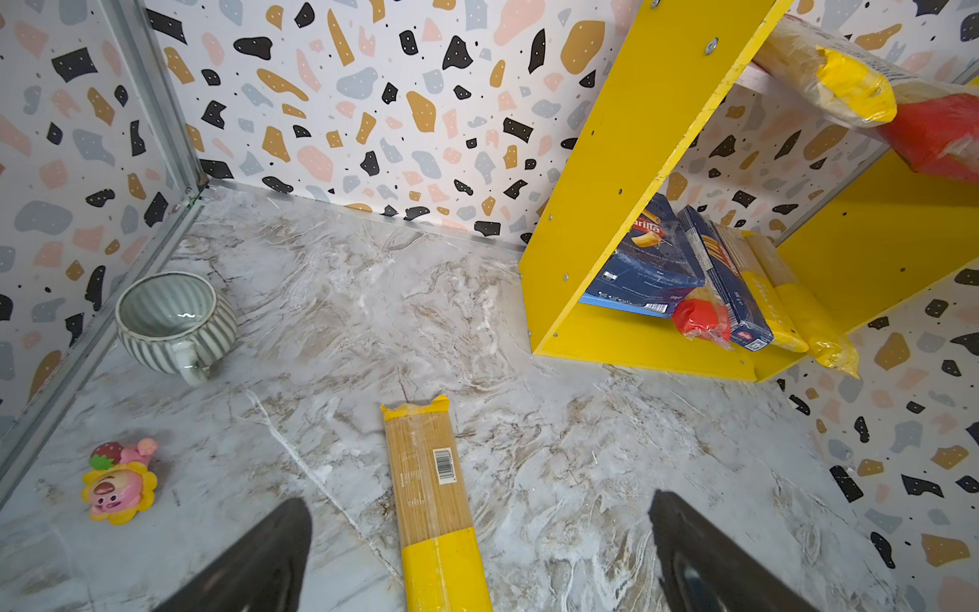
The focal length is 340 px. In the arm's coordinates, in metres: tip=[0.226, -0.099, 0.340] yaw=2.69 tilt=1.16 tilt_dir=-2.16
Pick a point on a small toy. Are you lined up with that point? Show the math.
Small toy: pixel (119, 482)
Spot straight below the gripper: (383, 594)
Offset right in the picture ≈ -0.247 m
Offset up in the picture ≈ 0.075 m
Picture right, in the arm's axes = (cos(yaw), sin(yaw)) = (cos(2.69), sin(2.69)) = (-0.900, 0.436)
Picture up, in the arm's axes = (-sin(yaw), cos(yaw)) = (-0.436, -0.900)
Move = offset right × picture right + offset up × picture up = -0.247 × (-0.900, 0.436) + 0.075 × (-0.436, -0.900) = (0.190, -0.175) m
New position = tip + move = (0.226, -0.099) + (0.190, -0.175) = (0.416, -0.274) m
Distance to move = √(0.190² + (-0.175)²) = 0.258 m
Lined up (within 0.02 m)? 0.258 ≥ 0.02, so no
